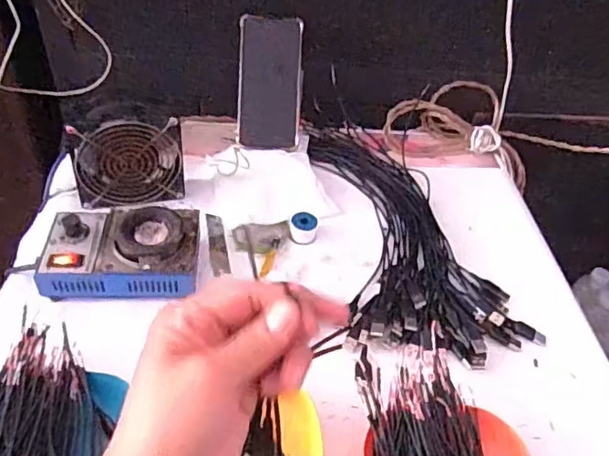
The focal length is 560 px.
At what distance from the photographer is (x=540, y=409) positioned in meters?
0.513

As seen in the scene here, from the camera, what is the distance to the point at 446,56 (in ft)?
2.506

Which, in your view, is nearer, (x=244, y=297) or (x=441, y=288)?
(x=244, y=297)

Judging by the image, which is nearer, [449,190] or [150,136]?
[150,136]

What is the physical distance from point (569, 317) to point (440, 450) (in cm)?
24.4

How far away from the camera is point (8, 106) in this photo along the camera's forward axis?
814 mm

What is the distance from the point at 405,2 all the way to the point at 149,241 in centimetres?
46.5

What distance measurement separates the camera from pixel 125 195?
0.654m

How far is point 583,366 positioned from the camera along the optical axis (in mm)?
551

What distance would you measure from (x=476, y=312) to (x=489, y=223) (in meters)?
0.167

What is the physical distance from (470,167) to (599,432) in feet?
1.238

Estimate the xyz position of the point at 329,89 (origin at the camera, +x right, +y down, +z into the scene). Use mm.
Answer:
(35, -193, 787)

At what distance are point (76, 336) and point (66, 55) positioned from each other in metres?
0.412

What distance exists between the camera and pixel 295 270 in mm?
615

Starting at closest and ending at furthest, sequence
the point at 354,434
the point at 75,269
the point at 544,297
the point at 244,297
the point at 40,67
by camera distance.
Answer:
1. the point at 244,297
2. the point at 354,434
3. the point at 75,269
4. the point at 544,297
5. the point at 40,67

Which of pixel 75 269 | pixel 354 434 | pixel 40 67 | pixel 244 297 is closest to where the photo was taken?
pixel 244 297

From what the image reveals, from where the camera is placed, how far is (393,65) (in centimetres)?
77.5

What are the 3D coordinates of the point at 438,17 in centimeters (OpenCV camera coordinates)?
(17.9, -28.0, 74.9)

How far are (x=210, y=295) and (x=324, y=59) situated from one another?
1.844 feet

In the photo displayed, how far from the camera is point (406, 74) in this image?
777 mm

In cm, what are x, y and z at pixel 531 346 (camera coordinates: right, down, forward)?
(22.7, 11.8, 56.1)

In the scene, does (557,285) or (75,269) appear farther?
(557,285)

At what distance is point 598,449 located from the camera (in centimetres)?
49.1
